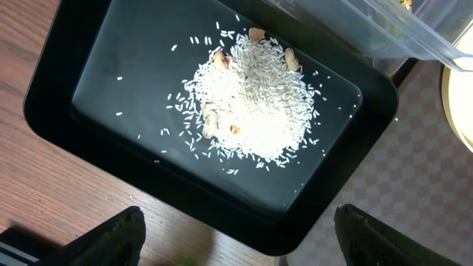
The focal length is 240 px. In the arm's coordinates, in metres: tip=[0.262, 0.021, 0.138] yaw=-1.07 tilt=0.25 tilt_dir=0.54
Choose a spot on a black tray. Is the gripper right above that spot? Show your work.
Black tray: pixel (261, 205)
Where the gripper would land: (238, 138)
Error right in the image ≈ 0.025 m
Error up in the image ≈ -0.074 m
Image right, in the arm's axes = (cos(yaw), sin(yaw)) = (cos(-1.07), sin(-1.07)) = (0.480, -0.877)
Image up, in the arm's axes = (-sin(yaw), cos(yaw)) = (0.877, 0.480)
Move = error right × image right + error up × image up = 0.025 × (0.480, -0.877) + (-0.074) × (0.877, 0.480) = (-0.053, -0.057) m
Target = tip + move = (0.262, 0.021) + (-0.053, -0.057) = (0.209, -0.036) m
Length of the move = √((-0.053)² + (-0.057)²) = 0.078 m
Lined up (within 0.02 m)? 0.078 ≥ 0.02, so no
